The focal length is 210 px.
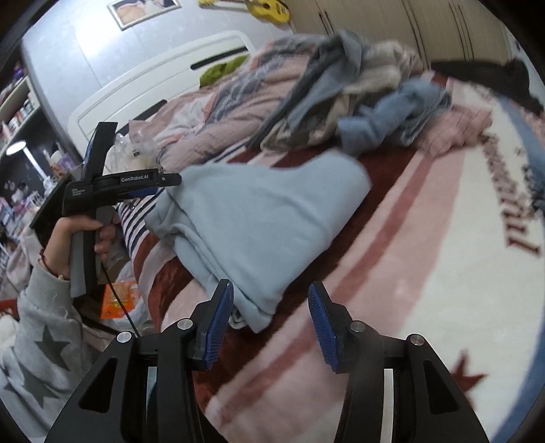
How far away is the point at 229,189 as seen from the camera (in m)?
0.270

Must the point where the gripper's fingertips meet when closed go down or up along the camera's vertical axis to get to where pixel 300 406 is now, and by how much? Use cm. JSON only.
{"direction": "down", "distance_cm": 8.1}

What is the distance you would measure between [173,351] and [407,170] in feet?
0.904

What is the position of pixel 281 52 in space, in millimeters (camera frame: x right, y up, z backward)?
(51, 693, -586)

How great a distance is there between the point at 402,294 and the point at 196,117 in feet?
2.908

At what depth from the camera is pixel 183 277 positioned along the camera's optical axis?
0.812ft

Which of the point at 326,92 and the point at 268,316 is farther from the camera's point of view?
the point at 326,92

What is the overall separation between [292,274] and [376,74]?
28.6 cm

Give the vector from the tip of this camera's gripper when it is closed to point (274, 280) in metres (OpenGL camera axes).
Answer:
(0.003, 0.003, -0.014)

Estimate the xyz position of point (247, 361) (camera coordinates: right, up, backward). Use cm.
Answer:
(-1.7, -10.4, -14.5)

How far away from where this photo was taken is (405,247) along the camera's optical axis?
0.489ft

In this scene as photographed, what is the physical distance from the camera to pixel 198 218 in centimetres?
25.1

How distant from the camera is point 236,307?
142 millimetres

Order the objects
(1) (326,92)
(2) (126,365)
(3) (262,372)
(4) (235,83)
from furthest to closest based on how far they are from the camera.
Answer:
(4) (235,83)
(1) (326,92)
(3) (262,372)
(2) (126,365)

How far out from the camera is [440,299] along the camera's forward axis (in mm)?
106

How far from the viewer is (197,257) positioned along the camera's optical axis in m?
0.227

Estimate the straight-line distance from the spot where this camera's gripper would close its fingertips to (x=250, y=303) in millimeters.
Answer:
22

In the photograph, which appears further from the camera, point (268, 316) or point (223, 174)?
point (223, 174)

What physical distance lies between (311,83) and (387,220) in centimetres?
25.3

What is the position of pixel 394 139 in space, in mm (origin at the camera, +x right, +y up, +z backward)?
(173, 126, -228)

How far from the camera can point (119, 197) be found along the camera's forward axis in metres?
0.207

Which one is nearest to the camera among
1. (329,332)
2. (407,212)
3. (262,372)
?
(329,332)

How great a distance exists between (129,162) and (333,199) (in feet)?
2.465

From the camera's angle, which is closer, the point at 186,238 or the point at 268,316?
the point at 268,316

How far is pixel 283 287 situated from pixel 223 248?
68 millimetres

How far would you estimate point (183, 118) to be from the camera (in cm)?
72.3

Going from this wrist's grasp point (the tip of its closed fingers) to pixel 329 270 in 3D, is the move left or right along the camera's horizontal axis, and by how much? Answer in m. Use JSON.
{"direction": "right", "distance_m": 0.050}
